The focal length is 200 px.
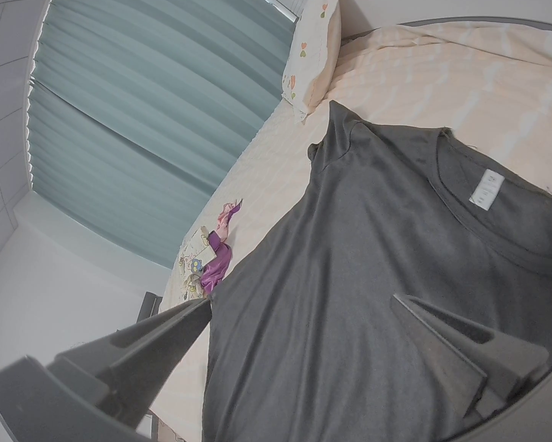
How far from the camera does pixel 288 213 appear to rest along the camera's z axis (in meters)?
0.37

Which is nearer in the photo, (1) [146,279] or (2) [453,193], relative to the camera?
(2) [453,193]

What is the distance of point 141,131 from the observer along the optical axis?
1462 millimetres

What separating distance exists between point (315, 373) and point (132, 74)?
2.02 meters

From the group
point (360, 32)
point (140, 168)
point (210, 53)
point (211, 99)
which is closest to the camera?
point (360, 32)

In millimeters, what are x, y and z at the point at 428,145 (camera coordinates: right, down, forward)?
(165, -80, 167)

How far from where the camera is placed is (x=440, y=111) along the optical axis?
172mm

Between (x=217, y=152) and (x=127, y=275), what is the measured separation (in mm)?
2164

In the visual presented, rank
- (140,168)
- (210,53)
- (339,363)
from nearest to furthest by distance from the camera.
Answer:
1. (339,363)
2. (210,53)
3. (140,168)

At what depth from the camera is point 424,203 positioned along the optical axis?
0.516 feet

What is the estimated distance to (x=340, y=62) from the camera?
501mm

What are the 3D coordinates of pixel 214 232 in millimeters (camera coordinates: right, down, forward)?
(-188, 35, 593)

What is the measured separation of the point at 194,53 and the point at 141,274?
273.9 cm

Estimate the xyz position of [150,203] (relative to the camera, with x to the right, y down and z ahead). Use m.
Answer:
(-1.359, -0.164, 1.937)

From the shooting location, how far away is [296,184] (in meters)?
0.41

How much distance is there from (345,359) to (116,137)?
2.19 meters

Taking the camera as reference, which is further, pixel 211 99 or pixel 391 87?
pixel 211 99

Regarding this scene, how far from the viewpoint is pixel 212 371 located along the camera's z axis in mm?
347

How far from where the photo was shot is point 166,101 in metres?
1.32

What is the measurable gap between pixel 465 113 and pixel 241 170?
971 mm

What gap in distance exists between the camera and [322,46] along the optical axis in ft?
1.30

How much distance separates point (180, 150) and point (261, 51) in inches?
42.25
